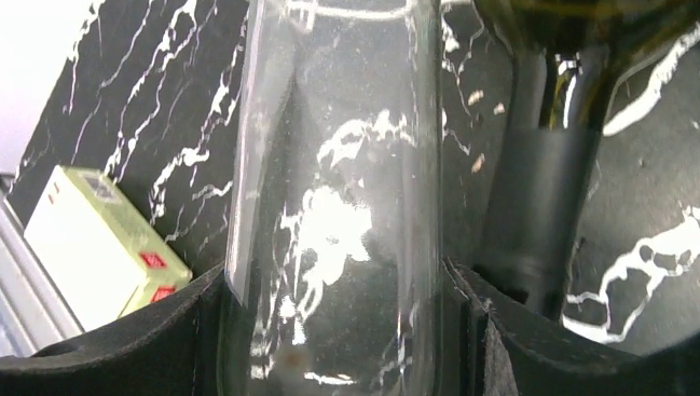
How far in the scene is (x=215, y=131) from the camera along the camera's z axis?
0.905 ft

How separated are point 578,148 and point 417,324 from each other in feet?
0.23

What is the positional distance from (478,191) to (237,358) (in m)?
0.12

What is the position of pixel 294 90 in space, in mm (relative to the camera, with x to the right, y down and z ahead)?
(-13, -27, 118)

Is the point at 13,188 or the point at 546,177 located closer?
the point at 546,177

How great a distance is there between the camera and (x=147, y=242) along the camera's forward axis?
0.27 metres

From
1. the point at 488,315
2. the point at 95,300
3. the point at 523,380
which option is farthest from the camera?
the point at 95,300

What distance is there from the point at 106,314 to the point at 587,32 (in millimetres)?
257

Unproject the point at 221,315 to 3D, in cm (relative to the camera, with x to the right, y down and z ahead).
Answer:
(-3.2, 3.0, 11.8)

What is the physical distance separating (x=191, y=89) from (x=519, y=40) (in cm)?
21.0

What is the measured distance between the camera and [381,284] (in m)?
0.11

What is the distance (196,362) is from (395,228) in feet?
0.17

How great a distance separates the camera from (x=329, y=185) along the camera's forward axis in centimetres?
11.2

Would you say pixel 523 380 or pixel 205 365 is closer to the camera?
pixel 523 380

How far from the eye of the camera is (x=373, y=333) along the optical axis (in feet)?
0.35

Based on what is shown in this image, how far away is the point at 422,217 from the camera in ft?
0.38

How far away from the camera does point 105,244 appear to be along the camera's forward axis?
26.2 centimetres

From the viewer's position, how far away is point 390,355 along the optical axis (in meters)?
0.10

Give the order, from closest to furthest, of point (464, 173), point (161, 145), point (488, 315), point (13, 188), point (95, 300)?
point (488, 315), point (464, 173), point (95, 300), point (161, 145), point (13, 188)

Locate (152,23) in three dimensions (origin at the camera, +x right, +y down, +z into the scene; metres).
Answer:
(-0.129, -0.115, 0.314)

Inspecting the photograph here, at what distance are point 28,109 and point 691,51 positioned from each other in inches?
17.32

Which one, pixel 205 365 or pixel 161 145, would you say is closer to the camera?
pixel 205 365

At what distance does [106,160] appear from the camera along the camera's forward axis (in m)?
0.33
